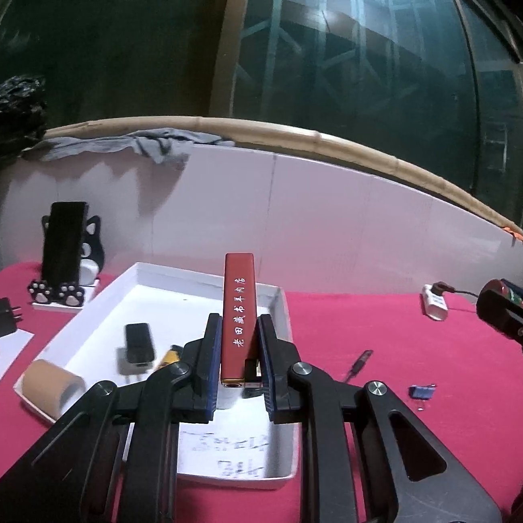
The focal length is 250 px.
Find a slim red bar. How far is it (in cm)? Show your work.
Pixel: (238, 318)
Opposite edges: (222, 319), (256, 320)
Size in pixels = √((256 − 222)² + (320 − 319)²) = 34 px
True size ≈ 1.6 cm
Depth = focal length × true size / size in pixels = 250 × 1.6 / 34 = 11.8 cm
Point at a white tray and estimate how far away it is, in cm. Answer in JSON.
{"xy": [283, 318], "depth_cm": 32.6}
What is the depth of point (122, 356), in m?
0.254
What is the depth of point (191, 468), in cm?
14.9
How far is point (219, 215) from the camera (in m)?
0.403
